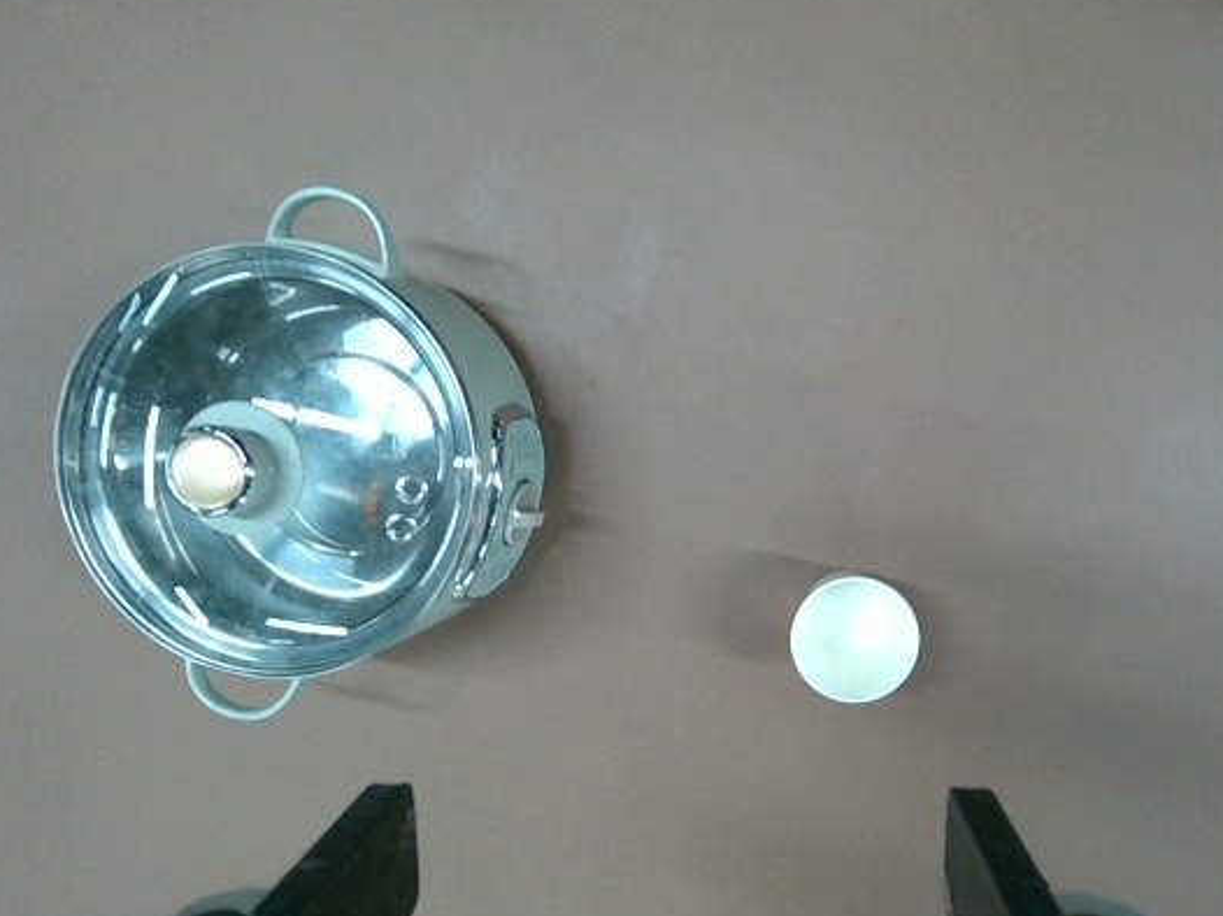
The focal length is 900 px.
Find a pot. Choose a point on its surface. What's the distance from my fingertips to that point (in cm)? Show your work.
Where the fingertips would meet: pixel (680, 836), depth ~ 16.4 cm
Pot: pixel (298, 445), depth ~ 46.7 cm
Ahead = object depth - fingertip depth = 46.7 - 16.4 = 30.3 cm
Right of the fingertips ~ -21.8 cm
Down from the fingertips ~ -8.9 cm
Total distance = sqrt(ahead**2 + right**2 + down**2) = sqrt(30.3**2 + (-21.8)**2 + (-8.9)**2) = 38.4 cm
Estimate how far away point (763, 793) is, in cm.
64.0
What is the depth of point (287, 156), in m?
0.615
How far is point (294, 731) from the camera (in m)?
0.652
